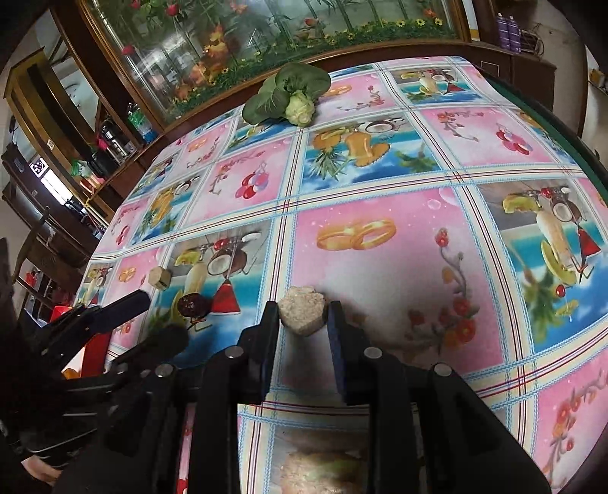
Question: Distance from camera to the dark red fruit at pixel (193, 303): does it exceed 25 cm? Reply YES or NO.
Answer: NO

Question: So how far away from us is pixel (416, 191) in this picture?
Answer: Depth: 15.4 cm.

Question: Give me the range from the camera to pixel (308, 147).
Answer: Depth: 24.2 cm.

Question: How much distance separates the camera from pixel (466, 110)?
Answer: The depth is 19.5 cm.

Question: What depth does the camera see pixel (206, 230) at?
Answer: Maybe 22.0 cm.

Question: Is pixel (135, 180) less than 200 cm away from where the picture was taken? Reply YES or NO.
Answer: YES

